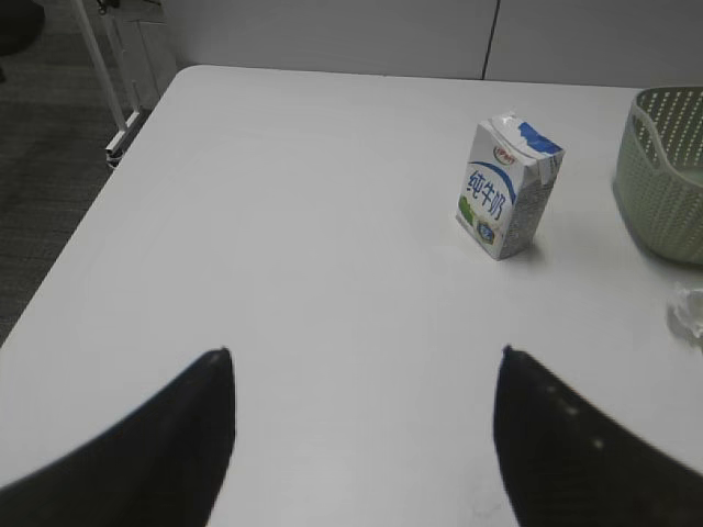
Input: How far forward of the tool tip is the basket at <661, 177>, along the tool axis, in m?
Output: 0.327 m
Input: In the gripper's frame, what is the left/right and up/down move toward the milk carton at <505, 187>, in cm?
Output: 11.8 cm right; 3.4 cm down
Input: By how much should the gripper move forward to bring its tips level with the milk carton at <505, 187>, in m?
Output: 0.325 m
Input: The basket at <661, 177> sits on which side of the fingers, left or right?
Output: right
